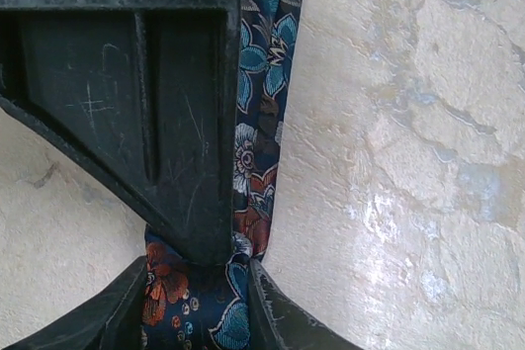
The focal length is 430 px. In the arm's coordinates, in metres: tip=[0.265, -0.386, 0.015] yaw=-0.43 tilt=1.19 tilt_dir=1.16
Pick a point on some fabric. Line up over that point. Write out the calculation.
Fabric: pixel (196, 327)
Spot straight below the gripper: (201, 273)
Error right in the image ≈ 0.001 m
Error up in the image ≈ -0.021 m
Image right, in the arm's axes = (cos(yaw), sin(yaw)) = (cos(-0.43), sin(-0.43)) = (0.909, -0.417)
Image up, in the arm's axes = (-sin(yaw), cos(yaw)) = (0.417, 0.909)
Move = error right × image right + error up × image up = 0.001 × (0.909, -0.417) + (-0.021) × (0.417, 0.909) = (-0.008, -0.020) m
Target = tip + move = (0.265, -0.386) + (-0.008, -0.020) = (0.257, -0.406) m
Distance to move = √((-0.008)² + (-0.020)²) = 0.022 m
Lined up before the move (within 0.02 m)? 0.022 ≥ 0.02, so no
